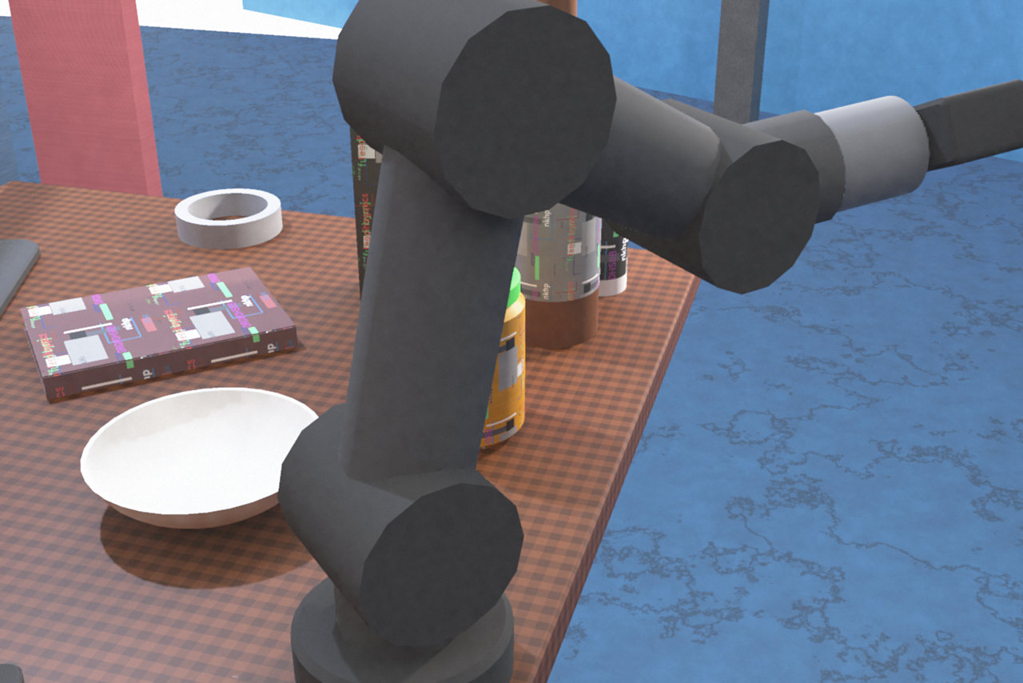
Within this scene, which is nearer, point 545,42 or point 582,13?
point 545,42

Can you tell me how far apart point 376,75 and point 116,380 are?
487 mm

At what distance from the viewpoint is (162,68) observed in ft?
17.401

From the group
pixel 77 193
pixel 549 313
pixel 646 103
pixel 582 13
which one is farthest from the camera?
pixel 582 13

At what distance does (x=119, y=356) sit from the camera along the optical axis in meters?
0.909

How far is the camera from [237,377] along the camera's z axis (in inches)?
36.18

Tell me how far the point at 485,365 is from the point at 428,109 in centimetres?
12.7

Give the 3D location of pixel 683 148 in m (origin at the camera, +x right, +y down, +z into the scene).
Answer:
(0.085, -0.095, 0.603)

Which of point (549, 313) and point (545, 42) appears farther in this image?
point (549, 313)

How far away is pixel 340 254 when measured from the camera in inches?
44.49

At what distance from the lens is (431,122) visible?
1.535 ft

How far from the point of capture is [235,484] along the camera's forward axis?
0.782 m

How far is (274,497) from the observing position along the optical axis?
72.3 centimetres

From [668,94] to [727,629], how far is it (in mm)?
3263

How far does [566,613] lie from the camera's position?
2.282 feet

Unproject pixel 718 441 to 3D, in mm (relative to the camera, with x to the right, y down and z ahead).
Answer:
(430, 209, 2550)

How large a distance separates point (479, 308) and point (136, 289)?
57.0 cm

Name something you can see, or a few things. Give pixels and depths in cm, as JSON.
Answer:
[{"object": "bowl", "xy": [196, 456], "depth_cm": 81.2}]
